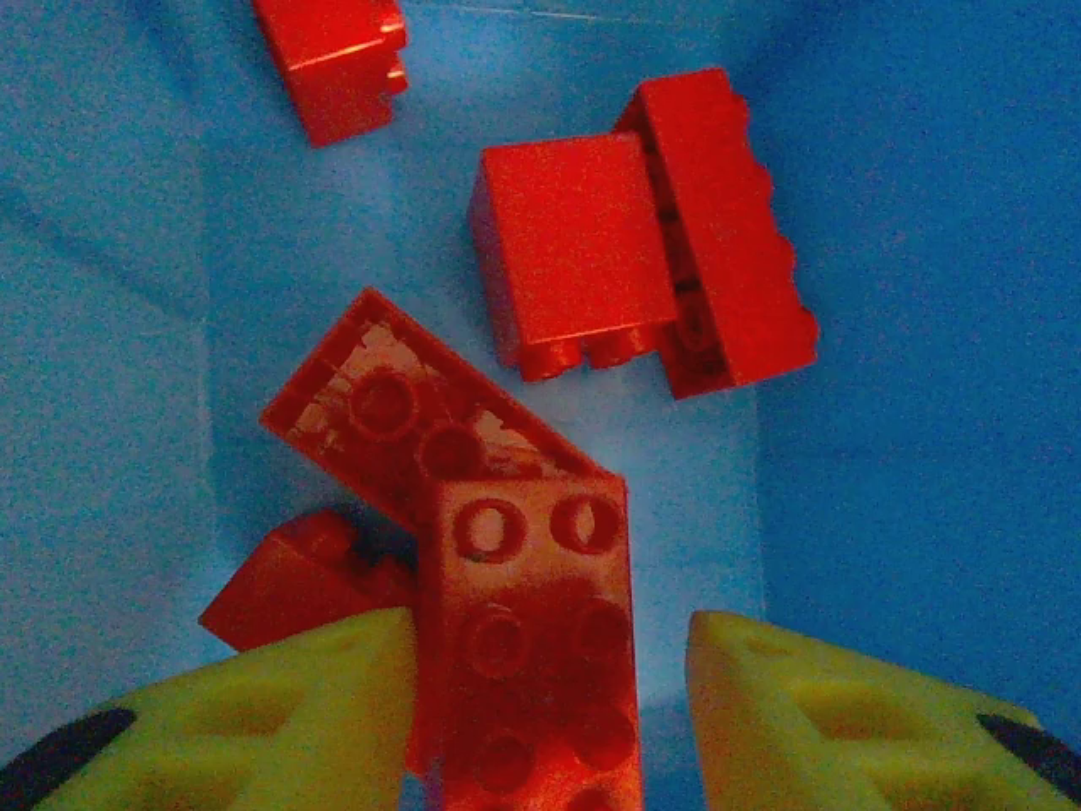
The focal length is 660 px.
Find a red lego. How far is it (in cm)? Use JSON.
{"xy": [335, 49], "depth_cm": 12.0}
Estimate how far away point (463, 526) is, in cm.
9.9
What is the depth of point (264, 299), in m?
0.143
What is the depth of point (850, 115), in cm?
12.4
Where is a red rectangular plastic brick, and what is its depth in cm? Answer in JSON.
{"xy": [384, 406], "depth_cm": 12.6}
